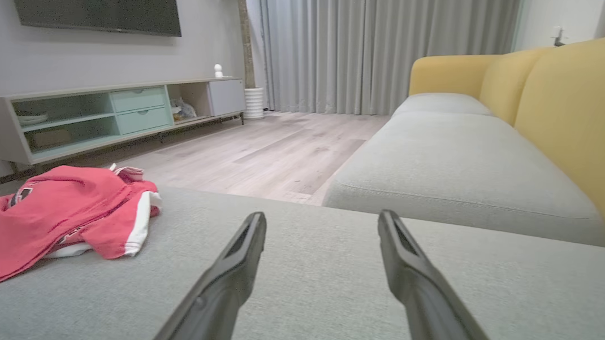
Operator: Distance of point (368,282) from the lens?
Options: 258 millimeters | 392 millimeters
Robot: 258 millimeters
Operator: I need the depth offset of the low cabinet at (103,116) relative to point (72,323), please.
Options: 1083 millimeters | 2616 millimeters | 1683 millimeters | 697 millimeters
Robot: 1683 millimeters
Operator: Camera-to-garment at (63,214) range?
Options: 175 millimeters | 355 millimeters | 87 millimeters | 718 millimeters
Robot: 355 millimeters
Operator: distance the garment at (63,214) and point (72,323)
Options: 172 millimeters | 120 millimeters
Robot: 172 millimeters
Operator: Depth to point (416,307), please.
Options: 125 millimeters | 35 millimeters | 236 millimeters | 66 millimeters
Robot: 66 millimeters
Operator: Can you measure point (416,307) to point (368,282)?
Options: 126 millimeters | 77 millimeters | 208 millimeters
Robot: 208 millimeters
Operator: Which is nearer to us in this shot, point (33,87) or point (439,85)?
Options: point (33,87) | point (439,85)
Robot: point (33,87)
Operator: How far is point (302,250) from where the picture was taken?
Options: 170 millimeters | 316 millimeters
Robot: 316 millimeters
